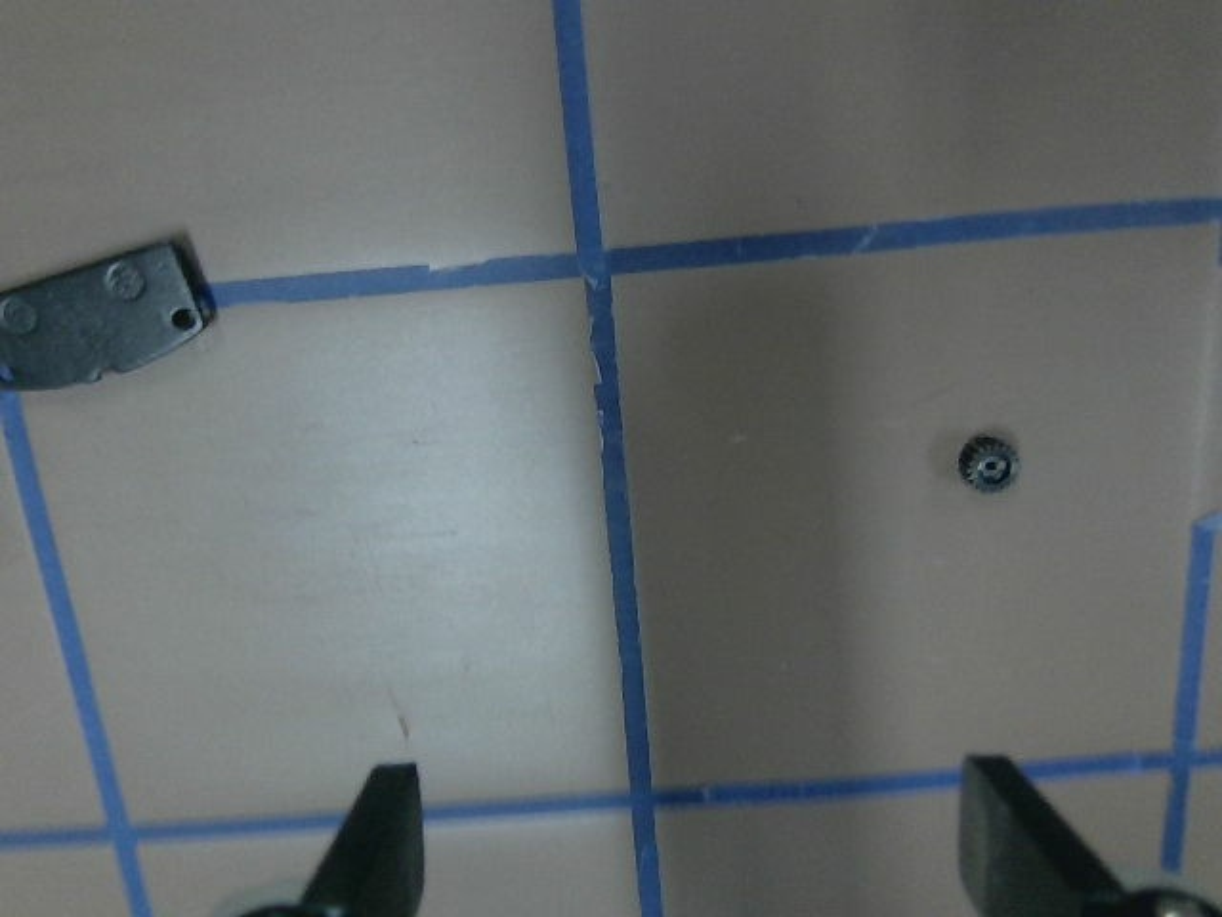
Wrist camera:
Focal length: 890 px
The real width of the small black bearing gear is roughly 2 cm.
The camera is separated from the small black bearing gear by 35 cm.
